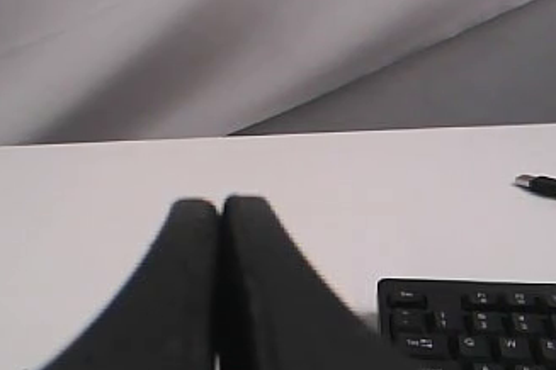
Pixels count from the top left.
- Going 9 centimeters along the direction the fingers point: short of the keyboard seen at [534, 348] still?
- Yes.
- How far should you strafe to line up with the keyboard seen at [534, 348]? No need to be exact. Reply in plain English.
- It's 13 centimeters right.
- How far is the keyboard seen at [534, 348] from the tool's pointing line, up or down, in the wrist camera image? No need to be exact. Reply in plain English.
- Shift 15 centimeters down to line up.
